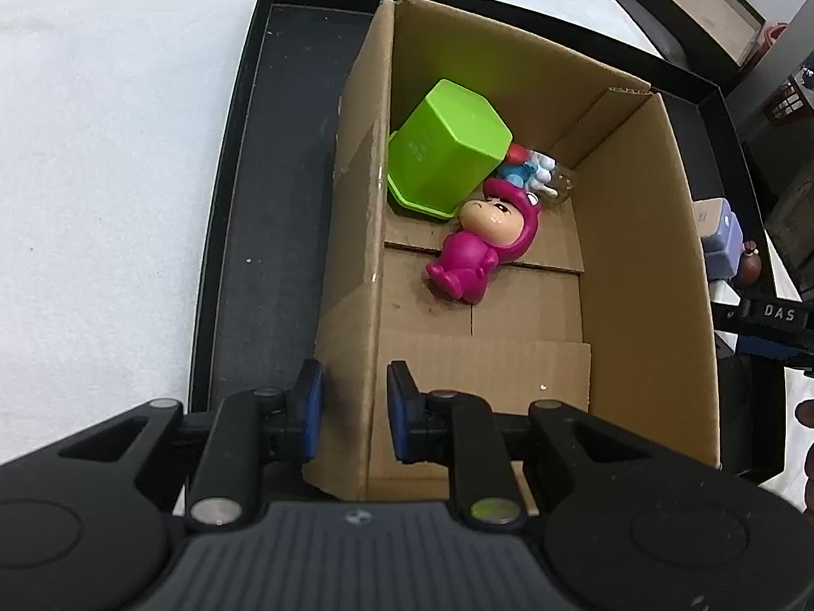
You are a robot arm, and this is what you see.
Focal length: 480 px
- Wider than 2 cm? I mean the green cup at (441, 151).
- yes
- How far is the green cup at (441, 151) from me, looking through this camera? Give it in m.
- The depth is 0.201 m.
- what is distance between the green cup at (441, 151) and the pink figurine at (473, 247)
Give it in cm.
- approx 4.6 cm
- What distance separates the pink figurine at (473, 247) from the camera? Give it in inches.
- Estimated at 8.4 in.
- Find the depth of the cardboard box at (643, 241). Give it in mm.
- About 197 mm from the camera.
